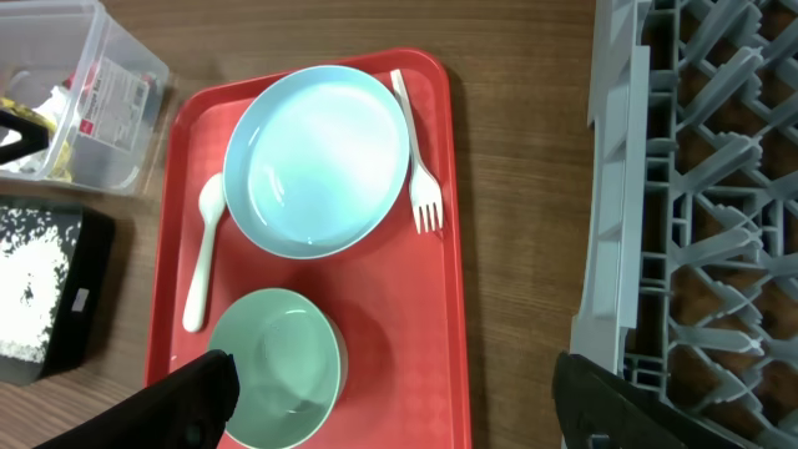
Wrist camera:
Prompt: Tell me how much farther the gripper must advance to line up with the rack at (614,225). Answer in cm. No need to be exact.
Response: 14 cm

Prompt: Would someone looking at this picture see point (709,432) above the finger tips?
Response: no

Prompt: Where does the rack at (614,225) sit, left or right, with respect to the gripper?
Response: right

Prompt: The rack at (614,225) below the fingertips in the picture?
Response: no

